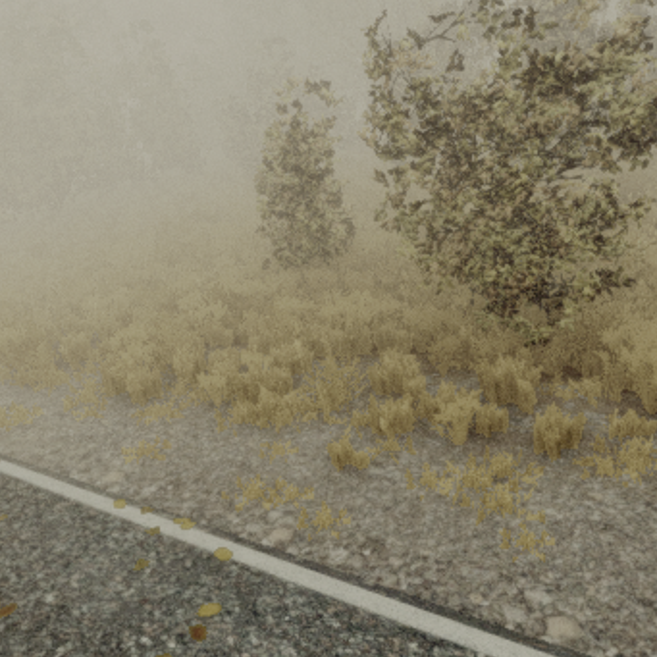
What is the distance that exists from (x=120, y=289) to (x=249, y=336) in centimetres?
347

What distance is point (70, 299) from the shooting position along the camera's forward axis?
1122 centimetres

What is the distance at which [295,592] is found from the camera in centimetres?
396

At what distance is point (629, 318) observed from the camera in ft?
23.8

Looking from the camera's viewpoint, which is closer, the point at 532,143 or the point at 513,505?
the point at 513,505

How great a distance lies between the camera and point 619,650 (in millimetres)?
3597

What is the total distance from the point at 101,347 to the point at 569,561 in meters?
6.72

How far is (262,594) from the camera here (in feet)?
13.0

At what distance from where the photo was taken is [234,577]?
4120 millimetres

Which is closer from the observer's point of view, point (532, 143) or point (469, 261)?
point (532, 143)

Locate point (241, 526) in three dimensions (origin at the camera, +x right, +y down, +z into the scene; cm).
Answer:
(-72, 162, 484)

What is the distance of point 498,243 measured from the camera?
655cm

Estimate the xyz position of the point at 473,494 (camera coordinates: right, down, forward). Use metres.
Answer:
(1.11, 1.34, 5.05)

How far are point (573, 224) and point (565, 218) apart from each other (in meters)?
0.52

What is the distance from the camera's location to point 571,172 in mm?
15273

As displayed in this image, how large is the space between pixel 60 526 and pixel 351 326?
4.48m

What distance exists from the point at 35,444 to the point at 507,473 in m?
4.91

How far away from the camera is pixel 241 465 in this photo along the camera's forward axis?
226 inches

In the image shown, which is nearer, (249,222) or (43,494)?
(43,494)

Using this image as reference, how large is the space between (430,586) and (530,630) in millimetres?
638

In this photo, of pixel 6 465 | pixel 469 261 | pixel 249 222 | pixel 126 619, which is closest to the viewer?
pixel 126 619

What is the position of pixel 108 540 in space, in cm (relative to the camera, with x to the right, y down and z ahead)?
(-175, 169, 457)

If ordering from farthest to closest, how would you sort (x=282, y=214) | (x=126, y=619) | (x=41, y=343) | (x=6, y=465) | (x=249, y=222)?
1. (x=249, y=222)
2. (x=282, y=214)
3. (x=41, y=343)
4. (x=6, y=465)
5. (x=126, y=619)
